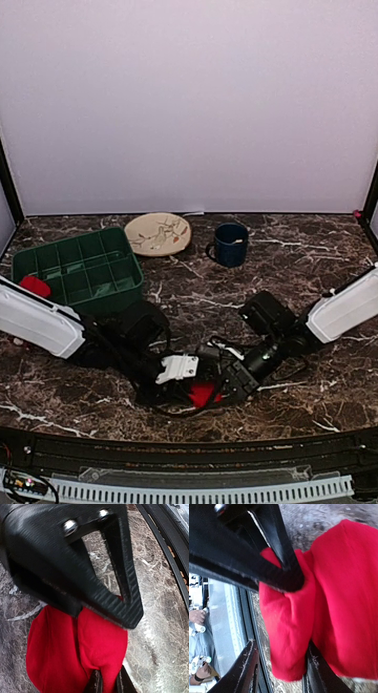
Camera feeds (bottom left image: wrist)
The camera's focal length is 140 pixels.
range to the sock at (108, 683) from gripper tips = 2.0 cm
